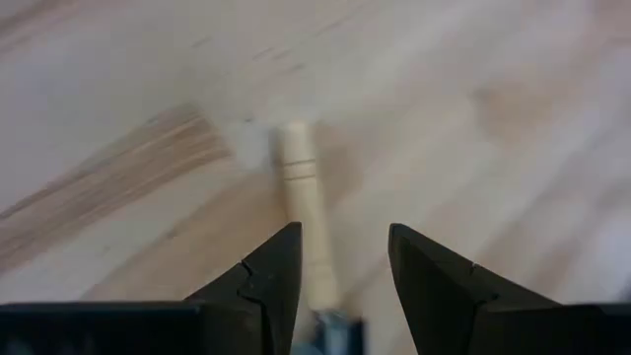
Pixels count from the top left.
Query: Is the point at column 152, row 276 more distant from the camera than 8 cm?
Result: Yes.
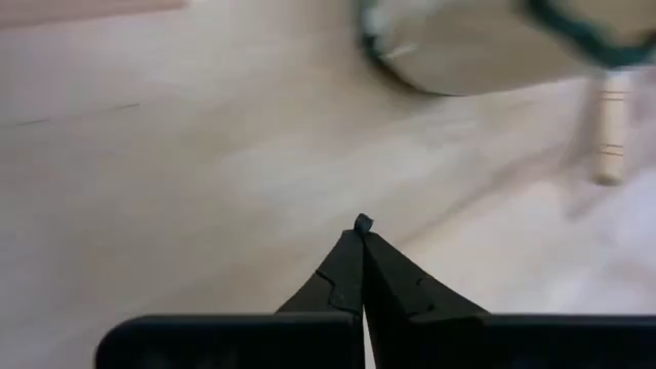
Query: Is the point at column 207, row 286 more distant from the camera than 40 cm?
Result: No.
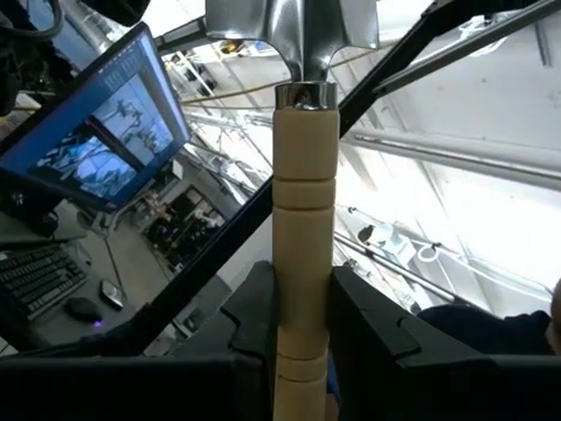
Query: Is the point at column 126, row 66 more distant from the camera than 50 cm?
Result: Yes.
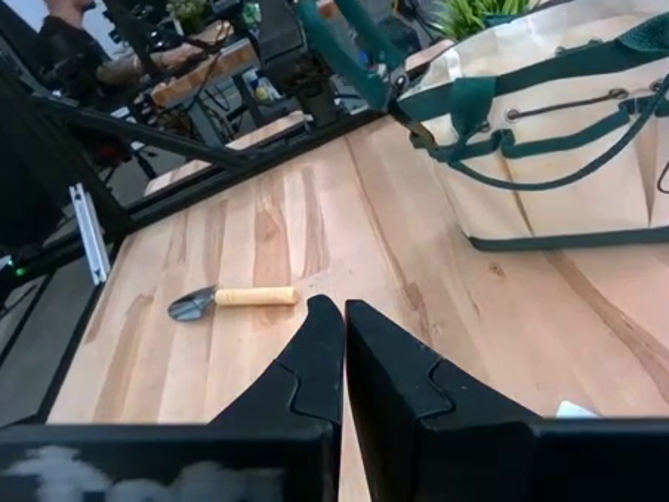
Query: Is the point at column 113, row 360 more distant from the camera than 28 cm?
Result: Yes.
